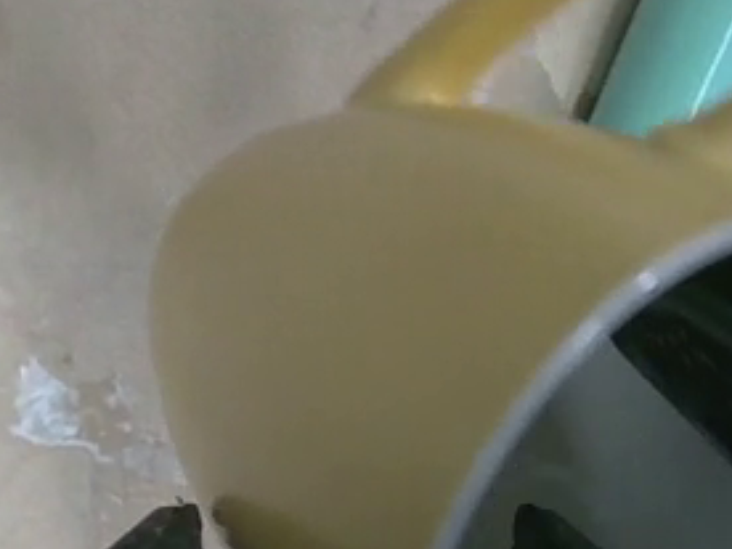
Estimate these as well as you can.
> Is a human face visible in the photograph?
No, there is no human face visible in the photograph.
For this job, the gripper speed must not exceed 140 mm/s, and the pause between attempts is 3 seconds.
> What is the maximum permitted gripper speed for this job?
140 mm/s
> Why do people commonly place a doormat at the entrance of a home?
People place a doormat at the entrance so that dirt and moisture can be wiped from shoes before going indoors.
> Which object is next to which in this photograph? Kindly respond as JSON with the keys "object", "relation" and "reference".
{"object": "teal object", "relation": "next to", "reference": "yellowish-brown mug"}
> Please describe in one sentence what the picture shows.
The picture is a close view of a yellowish-brown mug with a grey interior, with part of a smooth teal object in the upper right corner and dark gripper tips at the bottom edge.
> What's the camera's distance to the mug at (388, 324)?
117 mm
